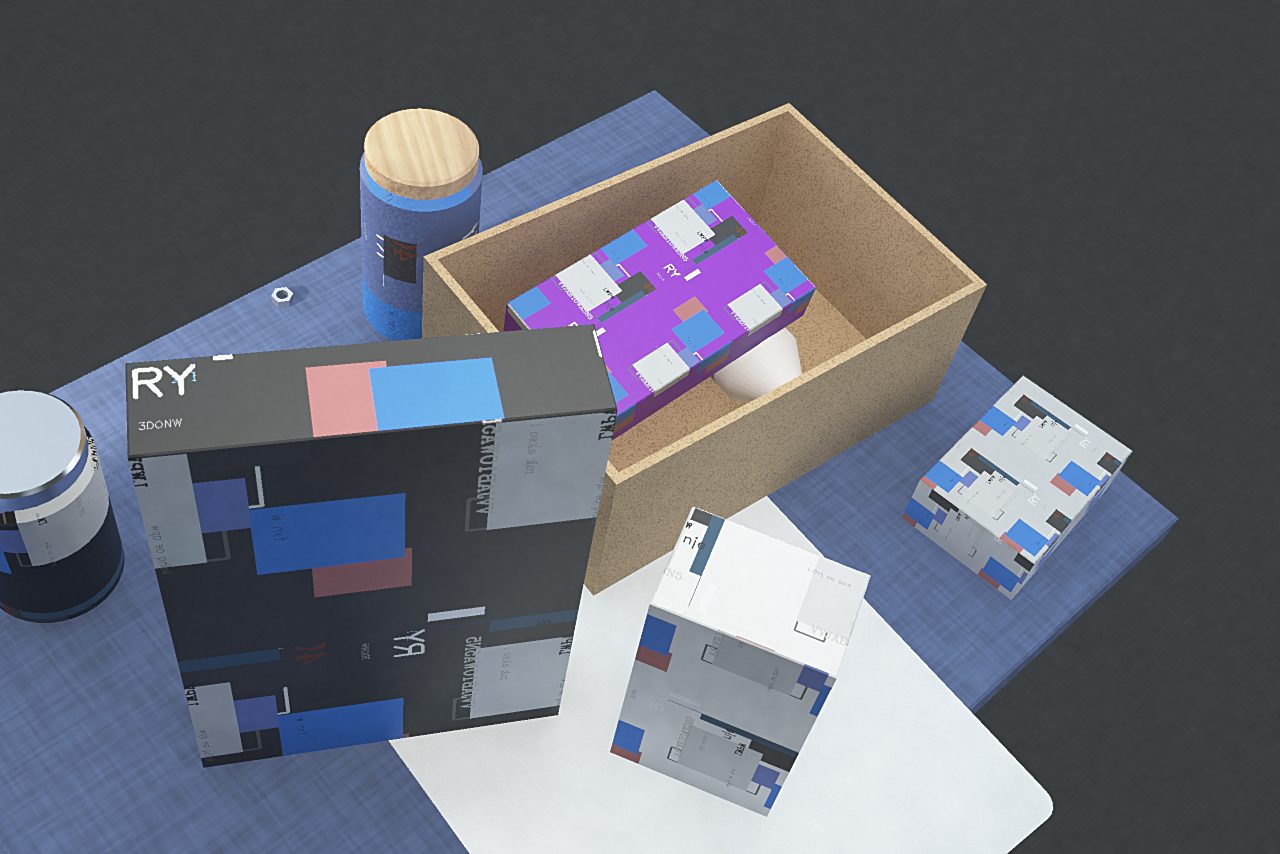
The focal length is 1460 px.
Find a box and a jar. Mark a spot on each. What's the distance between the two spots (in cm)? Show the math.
Box: pixel (371, 531), depth ≈ 65.5 cm
Jar: pixel (413, 209), depth ≈ 89.8 cm
Gap across the image ≈ 18.2 cm
Depth gap = 89.8 - 65.5 = 24.3 cm
Total distance = √(gap across the image² + depth gap²) = √(18.2² + 24.3²) = 30.4 cm
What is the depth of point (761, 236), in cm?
96.2
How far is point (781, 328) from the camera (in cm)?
97.1
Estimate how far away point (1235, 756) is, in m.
1.621
